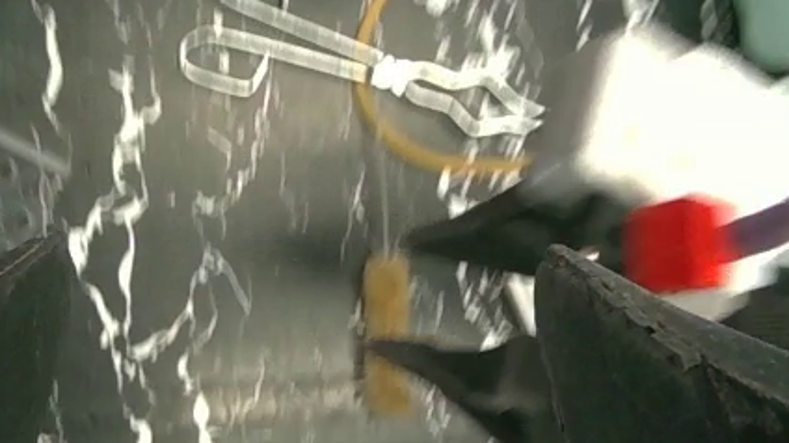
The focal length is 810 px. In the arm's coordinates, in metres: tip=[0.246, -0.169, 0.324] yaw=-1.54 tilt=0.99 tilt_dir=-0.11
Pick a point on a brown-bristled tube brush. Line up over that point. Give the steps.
Brown-bristled tube brush: pixel (386, 276)
Going straight down, the gripper lands at: (190, 249)
Gap right in the image ≈ 0.108 m
Gap up in the image ≈ -0.015 m
Image right, in the arm's axes = (cos(yaw), sin(yaw)) = (cos(-1.54), sin(-1.54)) = (0.031, -1.000)
Image up, in the arm's axes = (-sin(yaw), cos(yaw)) = (1.000, 0.031)
Move = gap right × image right + gap up × image up = 0.108 × (0.031, -1.000) + (-0.015) × (1.000, 0.031) = (-0.012, -0.108) m
Goal = tip + move = (0.246, -0.169) + (-0.012, -0.108) = (0.234, -0.277) m
Distance to move = √((-0.012)² + (-0.108)²) = 0.109 m
Lined up already (within 0.02 m)? 0.109 ≥ 0.02, so no
